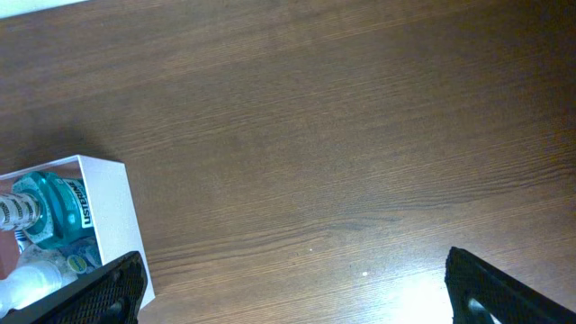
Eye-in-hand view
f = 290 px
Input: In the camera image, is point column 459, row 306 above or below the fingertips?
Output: Below.
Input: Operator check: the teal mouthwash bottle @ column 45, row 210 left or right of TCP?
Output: Left.
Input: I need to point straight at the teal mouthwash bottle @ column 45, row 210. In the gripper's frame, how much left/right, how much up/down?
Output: 23.1 centimeters to the left, 8.7 centimeters down.
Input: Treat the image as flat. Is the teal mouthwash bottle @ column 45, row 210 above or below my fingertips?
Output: Above.
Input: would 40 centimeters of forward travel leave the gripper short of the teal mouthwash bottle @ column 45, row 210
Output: Nope.
